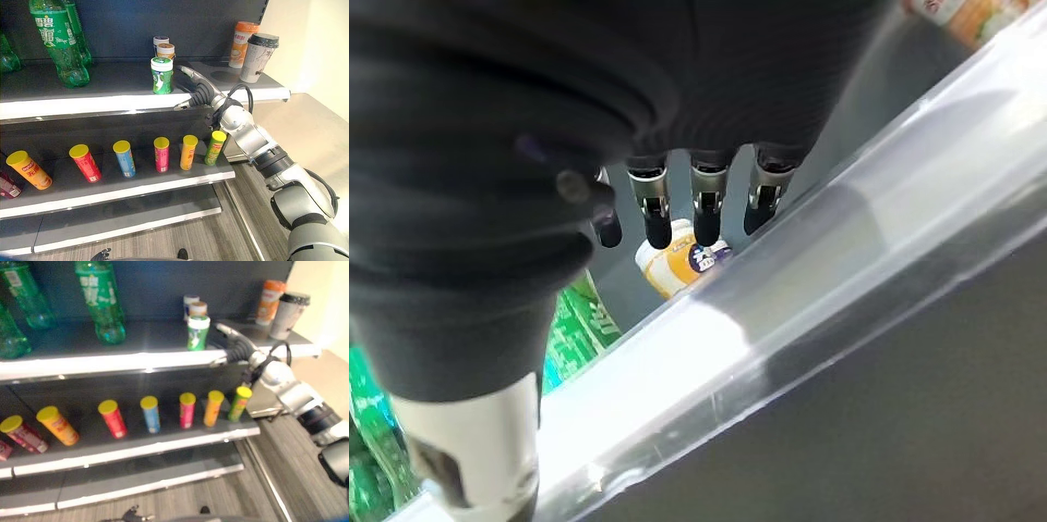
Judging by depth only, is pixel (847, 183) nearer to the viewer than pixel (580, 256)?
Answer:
No
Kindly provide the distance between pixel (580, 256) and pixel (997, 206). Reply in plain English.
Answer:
111 millimetres
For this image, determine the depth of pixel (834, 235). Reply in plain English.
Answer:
Depth: 108 millimetres.
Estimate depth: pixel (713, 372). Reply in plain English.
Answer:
Depth: 118 millimetres.
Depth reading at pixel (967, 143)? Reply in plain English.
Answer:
About 94 millimetres from the camera.
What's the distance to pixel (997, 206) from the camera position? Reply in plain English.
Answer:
Maybe 93 millimetres.
